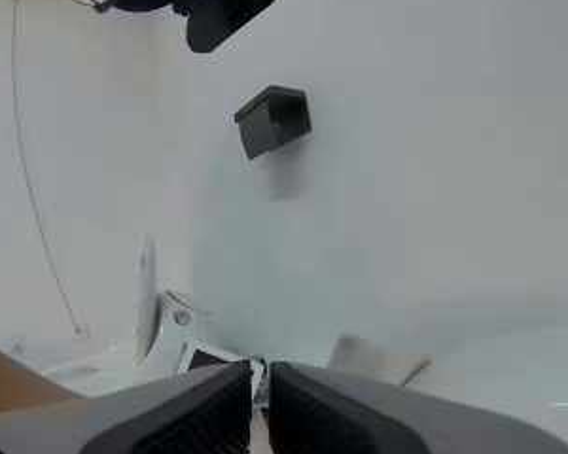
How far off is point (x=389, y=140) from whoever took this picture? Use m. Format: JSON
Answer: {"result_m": 0.54}
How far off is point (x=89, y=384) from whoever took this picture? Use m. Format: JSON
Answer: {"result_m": 0.93}
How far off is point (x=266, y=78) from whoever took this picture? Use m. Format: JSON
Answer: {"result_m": 0.81}
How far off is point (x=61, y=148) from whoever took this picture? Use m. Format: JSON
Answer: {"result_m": 1.38}
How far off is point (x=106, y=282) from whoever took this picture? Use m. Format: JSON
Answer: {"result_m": 1.52}
